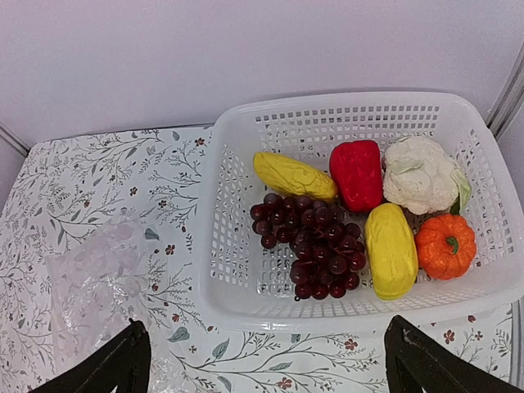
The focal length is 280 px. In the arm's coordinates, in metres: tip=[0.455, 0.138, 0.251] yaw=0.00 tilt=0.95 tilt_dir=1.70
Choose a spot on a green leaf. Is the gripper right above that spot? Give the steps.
Green leaf: pixel (221, 348)
Spot straight below the gripper: (298, 335)
Error right in the picture ~ -0.103 m
Error up in the picture ~ -0.016 m
Picture right, in the arm's axes = (cos(yaw), sin(yaw)) = (cos(0.00), sin(0.00)) = (1.000, 0.000)
Picture up, in the arm's axes = (-sin(yaw), cos(yaw)) = (0.000, 1.000)
Move = error right * picture right + error up * picture up = -0.103 * (1.000, 0.000) + (-0.016) * (0.000, 1.000) = (-0.103, -0.016) m
Target = tip + move = (0.455, 0.138) + (-0.103, -0.016) = (0.352, 0.122) m
Length of the move = sqrt((-0.103)**2 + (-0.016)**2) = 0.104 m
Lined up (within 0.02 m)? 0.104 >= 0.02, so no
